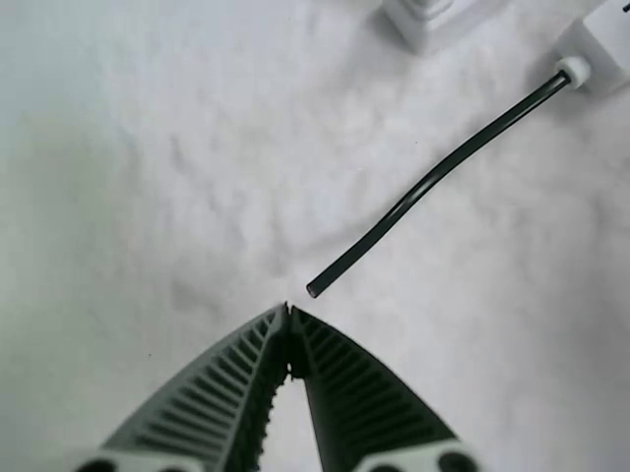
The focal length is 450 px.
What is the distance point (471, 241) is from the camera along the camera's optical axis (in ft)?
0.496

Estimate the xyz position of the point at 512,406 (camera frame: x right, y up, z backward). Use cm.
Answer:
(6.8, -5.8, -14.7)

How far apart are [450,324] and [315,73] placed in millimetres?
99

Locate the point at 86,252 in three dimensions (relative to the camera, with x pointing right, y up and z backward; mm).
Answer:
(-81, -8, -166)

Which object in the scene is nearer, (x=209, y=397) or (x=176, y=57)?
(x=209, y=397)

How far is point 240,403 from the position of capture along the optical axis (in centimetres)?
8.6

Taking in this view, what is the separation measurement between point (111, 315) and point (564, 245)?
159 millimetres

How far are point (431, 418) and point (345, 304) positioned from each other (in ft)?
0.240

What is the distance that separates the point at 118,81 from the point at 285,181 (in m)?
0.074

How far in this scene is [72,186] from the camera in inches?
6.62

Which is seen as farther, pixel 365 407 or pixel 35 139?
pixel 35 139

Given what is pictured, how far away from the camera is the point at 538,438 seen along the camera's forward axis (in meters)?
0.146

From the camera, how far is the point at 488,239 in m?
0.151

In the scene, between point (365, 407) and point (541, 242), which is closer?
point (365, 407)

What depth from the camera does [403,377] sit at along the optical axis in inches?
5.96

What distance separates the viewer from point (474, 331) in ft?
0.491

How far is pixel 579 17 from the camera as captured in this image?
0.143 meters

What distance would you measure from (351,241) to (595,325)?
8.3 cm

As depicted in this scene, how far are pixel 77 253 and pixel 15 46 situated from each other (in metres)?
0.084

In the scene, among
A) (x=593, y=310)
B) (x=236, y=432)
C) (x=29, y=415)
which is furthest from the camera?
(x=29, y=415)

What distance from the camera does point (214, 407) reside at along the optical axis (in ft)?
0.279

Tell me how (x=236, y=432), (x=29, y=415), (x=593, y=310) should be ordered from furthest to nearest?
(x=29, y=415) > (x=593, y=310) > (x=236, y=432)

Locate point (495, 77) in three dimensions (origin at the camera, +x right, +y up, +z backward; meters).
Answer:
(0.065, 0.052, -0.153)
